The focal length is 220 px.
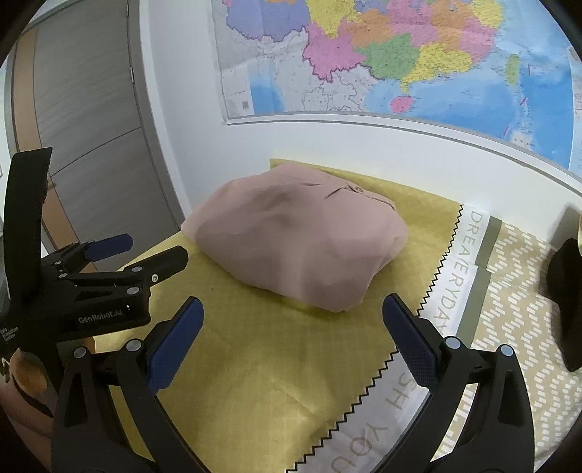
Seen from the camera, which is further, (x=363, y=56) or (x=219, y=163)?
(x=219, y=163)

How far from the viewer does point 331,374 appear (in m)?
0.16

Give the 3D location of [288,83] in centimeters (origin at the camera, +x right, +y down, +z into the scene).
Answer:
(0.3, -31.1, 37.6)

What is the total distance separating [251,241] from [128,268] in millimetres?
162

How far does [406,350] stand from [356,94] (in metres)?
0.36

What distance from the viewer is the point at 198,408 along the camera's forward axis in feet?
0.47

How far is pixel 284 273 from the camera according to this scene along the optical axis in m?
0.22

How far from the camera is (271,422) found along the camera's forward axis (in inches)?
5.21

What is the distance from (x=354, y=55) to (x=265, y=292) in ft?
1.24

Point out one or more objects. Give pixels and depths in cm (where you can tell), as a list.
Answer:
- dusty-pink garment [298, 247]: 23.0 cm
- black garment [567, 298]
- yellow quilted cover [255, 364]: 17.9 cm

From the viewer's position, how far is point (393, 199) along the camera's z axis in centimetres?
33.3

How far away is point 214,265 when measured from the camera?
0.987ft

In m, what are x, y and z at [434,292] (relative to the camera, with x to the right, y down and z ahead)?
(0.166, 0.062, 0.206)

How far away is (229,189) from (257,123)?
19.8 centimetres

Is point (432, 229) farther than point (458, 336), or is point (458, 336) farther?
point (432, 229)

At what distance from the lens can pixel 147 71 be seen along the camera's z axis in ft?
2.45

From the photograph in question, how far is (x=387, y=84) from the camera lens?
0.25 meters

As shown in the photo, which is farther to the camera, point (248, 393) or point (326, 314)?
point (326, 314)
